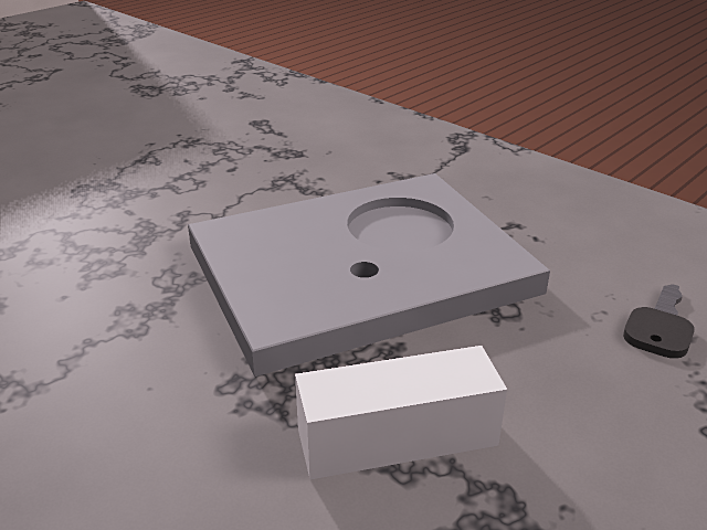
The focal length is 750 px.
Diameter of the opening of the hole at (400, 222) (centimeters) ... 4.6
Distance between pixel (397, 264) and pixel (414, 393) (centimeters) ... 8.7
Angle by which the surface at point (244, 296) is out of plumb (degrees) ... 90
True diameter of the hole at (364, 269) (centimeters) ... 1.1
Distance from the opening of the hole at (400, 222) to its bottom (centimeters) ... 0.5
